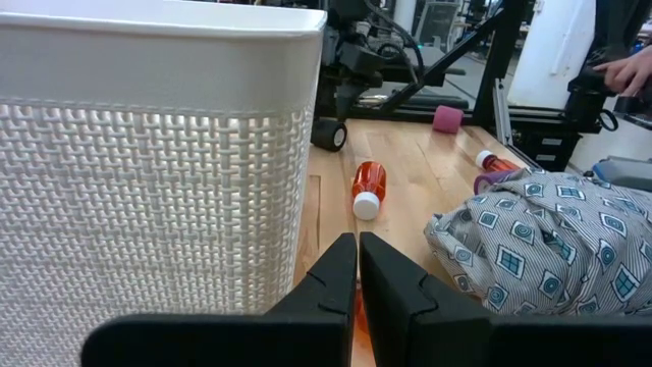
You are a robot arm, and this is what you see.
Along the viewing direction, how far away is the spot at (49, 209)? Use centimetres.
12.5 centimetres
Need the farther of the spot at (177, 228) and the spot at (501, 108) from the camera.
the spot at (501, 108)
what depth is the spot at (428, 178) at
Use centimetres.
50.0 centimetres
